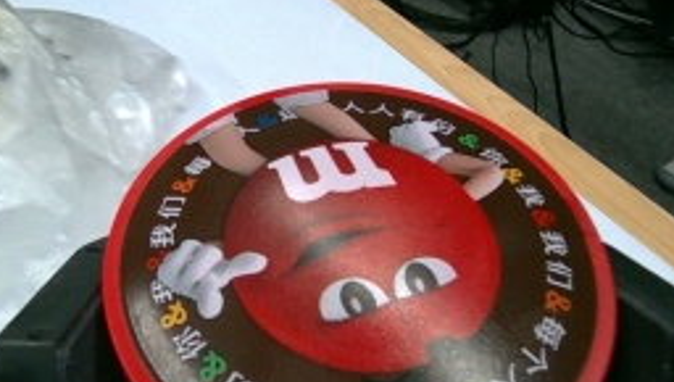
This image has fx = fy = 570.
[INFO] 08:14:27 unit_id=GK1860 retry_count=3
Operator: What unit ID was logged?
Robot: The logged unit ID is GK1860.
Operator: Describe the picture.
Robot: A round red and brown M&M's-style tin or lid with a cartoon red candy character lies upside down to the camera on a white surface, with clear plastic to its left and dark cables in the background.
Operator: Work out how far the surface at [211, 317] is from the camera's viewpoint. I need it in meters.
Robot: 0.064 m or so.
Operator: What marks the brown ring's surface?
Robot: It has white Chinese characters separated by colourful ampersands.
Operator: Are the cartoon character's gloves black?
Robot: No, they're white.
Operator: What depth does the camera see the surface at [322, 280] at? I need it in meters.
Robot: The depth is 0.068 m.
